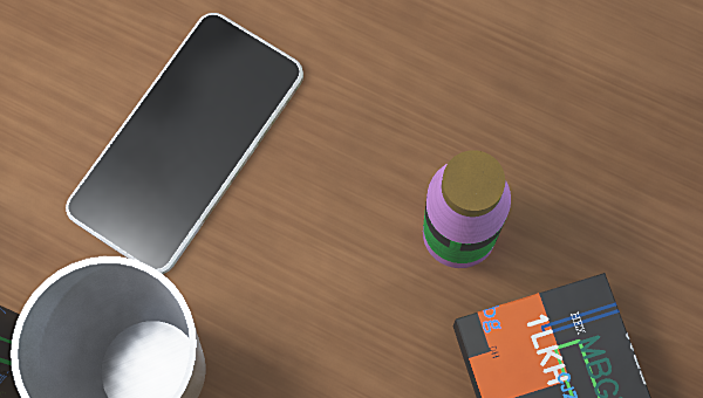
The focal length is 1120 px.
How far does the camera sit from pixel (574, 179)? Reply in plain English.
Somewhere near 64.9 centimeters.
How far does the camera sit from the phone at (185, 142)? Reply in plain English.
Somewhere near 65.4 centimeters.
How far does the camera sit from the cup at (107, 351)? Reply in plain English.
Somewhere near 62.9 centimeters.
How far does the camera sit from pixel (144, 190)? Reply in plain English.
Somewhere near 64.8 centimeters.
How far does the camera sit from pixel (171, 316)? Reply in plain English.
Somewhere near 60.7 centimeters.
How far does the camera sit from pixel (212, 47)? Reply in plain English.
Somewhere near 66.8 centimeters.
